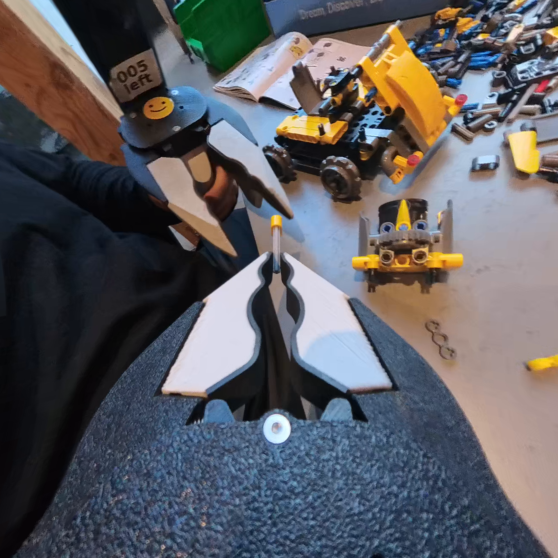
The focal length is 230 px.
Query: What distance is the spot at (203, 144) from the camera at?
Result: About 8.0 inches from the camera.
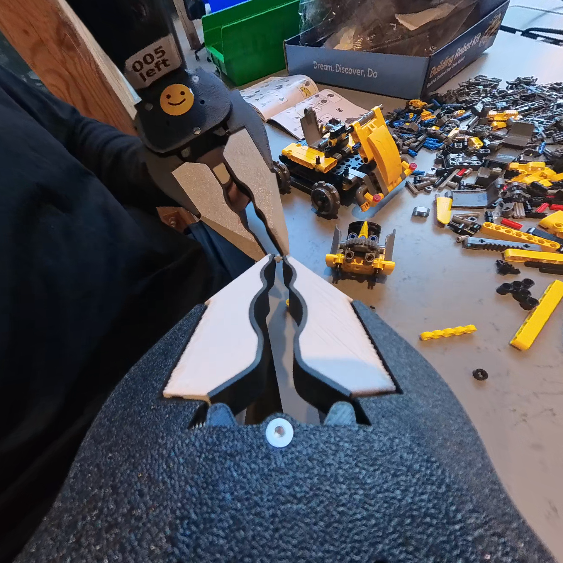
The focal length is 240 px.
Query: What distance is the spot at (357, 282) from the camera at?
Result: About 8.8 inches from the camera.
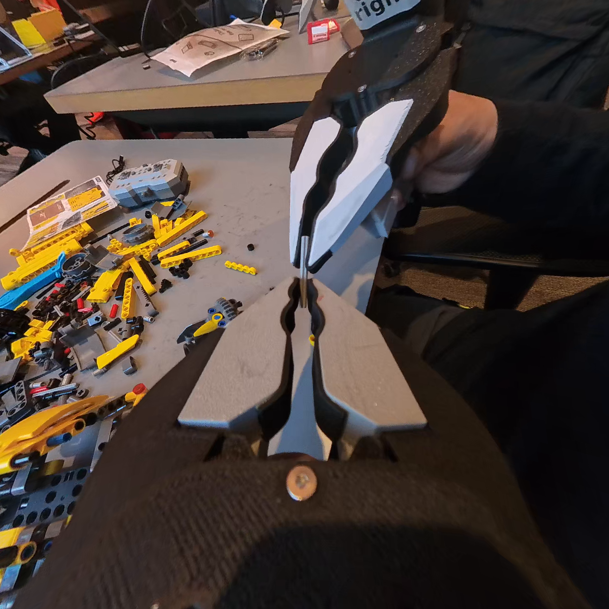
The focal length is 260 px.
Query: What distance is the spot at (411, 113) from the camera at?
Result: About 5.1 inches from the camera.
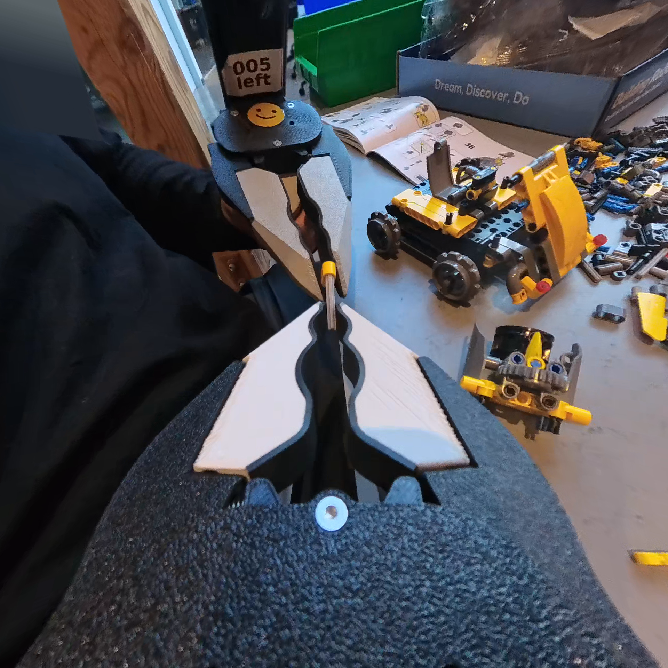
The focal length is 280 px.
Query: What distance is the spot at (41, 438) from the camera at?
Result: About 4.9 inches from the camera.
